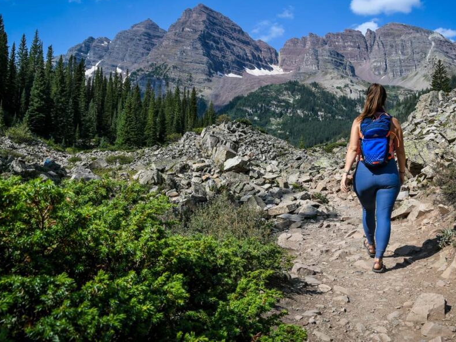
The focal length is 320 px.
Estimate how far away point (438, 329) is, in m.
3.463
